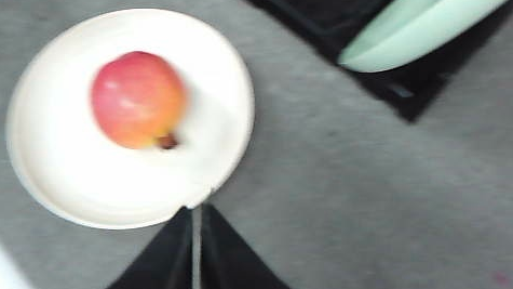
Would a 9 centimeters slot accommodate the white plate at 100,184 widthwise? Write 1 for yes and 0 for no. 0
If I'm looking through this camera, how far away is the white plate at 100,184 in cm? Measured from the camera, the white plate at 100,184 is 40.2 centimeters away.
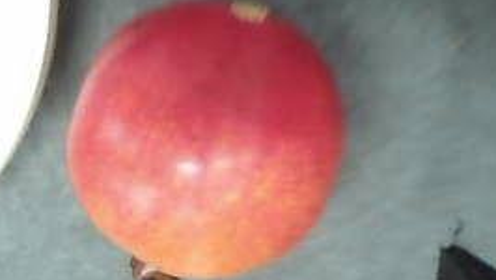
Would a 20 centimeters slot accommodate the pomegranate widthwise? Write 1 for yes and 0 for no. 1
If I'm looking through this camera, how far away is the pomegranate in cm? Measured from the camera, the pomegranate is 21.1 centimeters away.
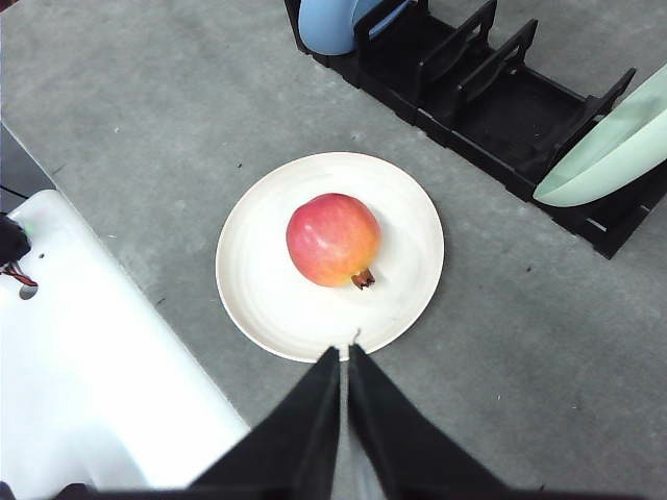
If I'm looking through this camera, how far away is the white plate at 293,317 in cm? Measured from the camera, the white plate at 293,317 is 40.9 centimeters away.
